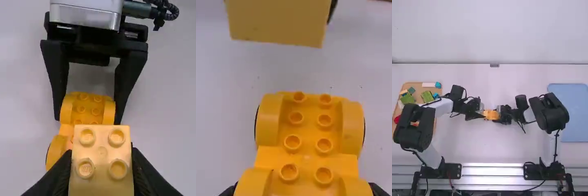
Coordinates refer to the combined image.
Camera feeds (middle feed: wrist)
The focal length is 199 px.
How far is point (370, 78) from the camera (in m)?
0.19
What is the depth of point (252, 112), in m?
0.15
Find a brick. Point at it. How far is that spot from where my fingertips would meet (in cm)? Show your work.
Where the fingertips would meet: pixel (303, 195), depth ~ 9.5 cm
Brick: pixel (276, 23), depth ~ 6.3 cm
Ahead = object depth - fingertip depth = 6.3 - 9.5 = -3.2 cm
Right of the fingertips ~ -0.9 cm
Down from the fingertips ~ -6.7 cm
Total distance = sqrt(ahead**2 + right**2 + down**2) = sqrt((-3.2)**2 + (-0.9)**2 + (-6.7)**2) = 7.5 cm
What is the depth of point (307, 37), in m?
0.07
